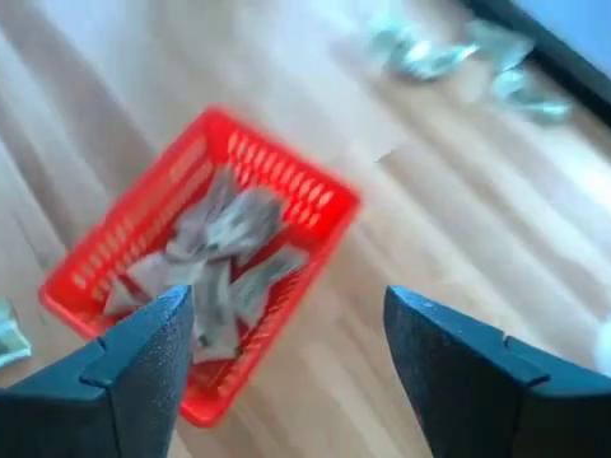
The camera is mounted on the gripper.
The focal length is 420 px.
**Question:** Which way is the red basket at (218, 141) from the gripper, left or right?
**Answer:** left

**Question:** Find the distance between the red basket at (218, 141) and the camera. Report lengths in centimetres. No need to be exact. Leave out the unit.
**Answer:** 28

